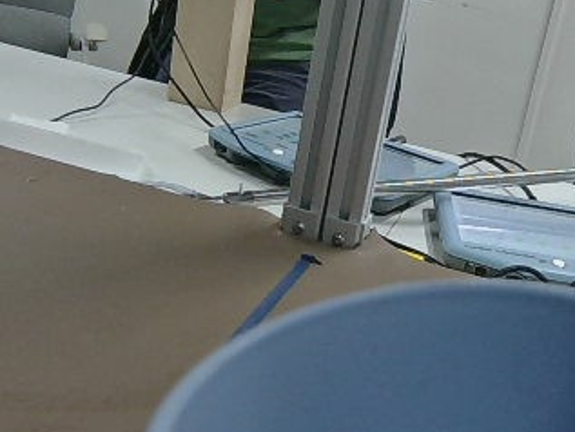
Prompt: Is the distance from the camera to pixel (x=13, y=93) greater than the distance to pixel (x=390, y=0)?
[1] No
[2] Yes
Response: [2] Yes

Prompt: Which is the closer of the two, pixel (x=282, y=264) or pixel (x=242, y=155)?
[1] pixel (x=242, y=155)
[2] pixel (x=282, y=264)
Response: [2] pixel (x=282, y=264)

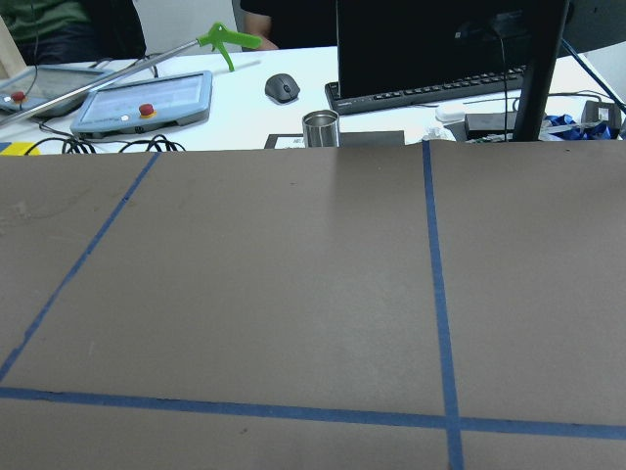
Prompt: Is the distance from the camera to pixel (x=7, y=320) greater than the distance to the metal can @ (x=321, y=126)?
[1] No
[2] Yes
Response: [1] No

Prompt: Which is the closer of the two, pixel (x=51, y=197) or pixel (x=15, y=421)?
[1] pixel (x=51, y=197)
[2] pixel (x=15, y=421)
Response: [2] pixel (x=15, y=421)

